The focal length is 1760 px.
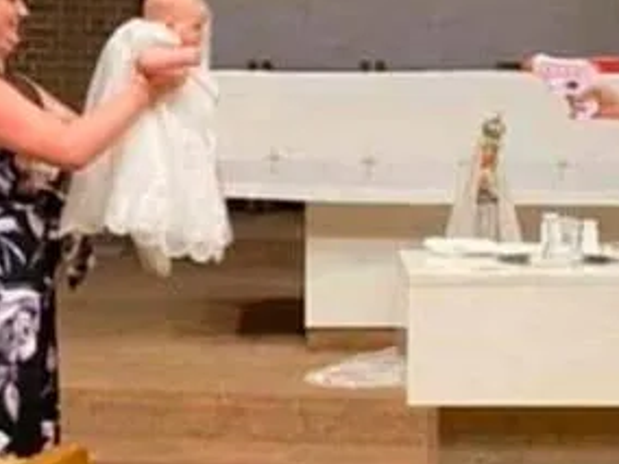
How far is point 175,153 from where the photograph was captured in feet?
11.5

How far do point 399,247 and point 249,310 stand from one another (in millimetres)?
1108

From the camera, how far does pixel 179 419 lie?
15.2 feet

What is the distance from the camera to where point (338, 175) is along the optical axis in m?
5.01

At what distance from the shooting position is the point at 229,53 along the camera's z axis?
889 centimetres

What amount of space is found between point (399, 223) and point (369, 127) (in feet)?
1.05

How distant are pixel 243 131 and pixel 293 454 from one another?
1040mm

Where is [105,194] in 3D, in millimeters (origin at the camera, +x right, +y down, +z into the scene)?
(-391, -71, 3385)

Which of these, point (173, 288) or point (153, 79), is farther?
point (173, 288)

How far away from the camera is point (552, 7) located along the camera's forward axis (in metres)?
8.74

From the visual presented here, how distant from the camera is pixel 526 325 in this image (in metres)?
2.95

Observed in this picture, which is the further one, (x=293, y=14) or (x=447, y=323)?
(x=293, y=14)

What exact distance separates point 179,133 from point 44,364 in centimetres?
69

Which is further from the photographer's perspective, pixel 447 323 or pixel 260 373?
pixel 260 373

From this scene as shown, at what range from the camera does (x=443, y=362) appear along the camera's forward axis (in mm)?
2946

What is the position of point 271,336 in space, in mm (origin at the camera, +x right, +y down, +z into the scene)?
(-121, 333, 5610)

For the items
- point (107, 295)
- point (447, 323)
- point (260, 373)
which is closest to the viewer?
point (447, 323)

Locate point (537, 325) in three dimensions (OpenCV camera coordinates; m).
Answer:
(0.38, 0.16, 2.95)

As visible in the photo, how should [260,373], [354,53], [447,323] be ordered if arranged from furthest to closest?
[354,53] > [260,373] > [447,323]

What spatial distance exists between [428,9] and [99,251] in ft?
7.09

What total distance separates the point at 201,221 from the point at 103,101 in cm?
59

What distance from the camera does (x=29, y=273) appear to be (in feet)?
9.57

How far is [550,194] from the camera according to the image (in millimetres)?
4994
